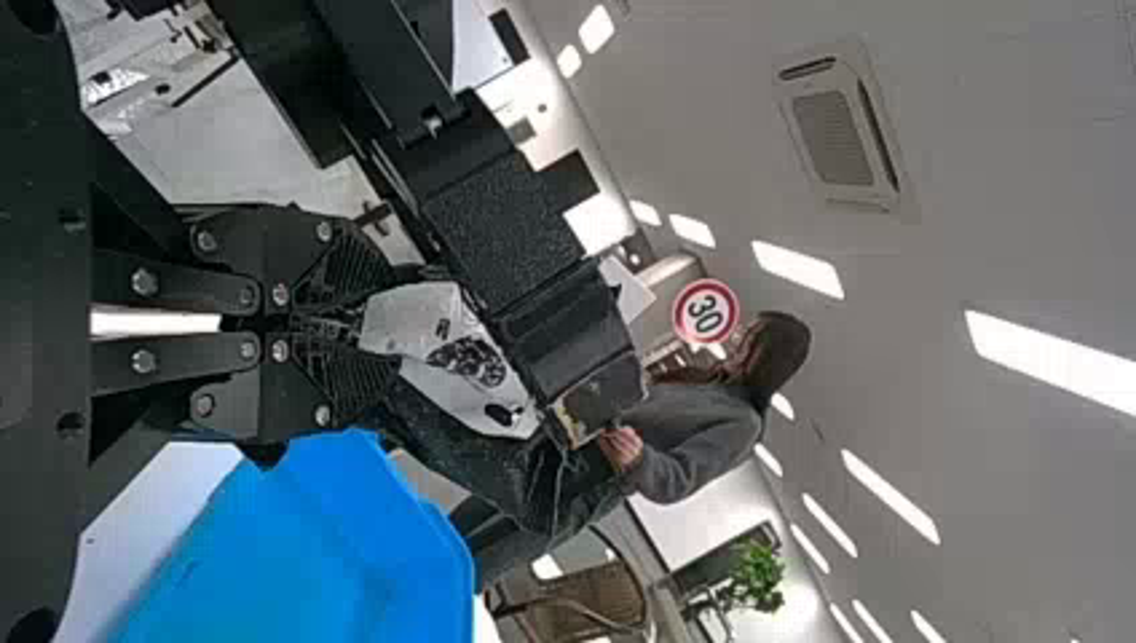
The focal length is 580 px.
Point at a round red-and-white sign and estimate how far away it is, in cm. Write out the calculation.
Pixel: (708, 306)
Edge pixels: (673, 312), (738, 312)
Size in pixels = 738 - 673 = 65 px
Actual size ≈ 44.1 cm
Distance from the camera = focal length × actual size / size in pixels = 580 × 44.1 / 65 = 393.5 cm
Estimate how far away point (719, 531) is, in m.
7.82
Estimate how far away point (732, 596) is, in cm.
713.6
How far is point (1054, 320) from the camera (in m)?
2.48
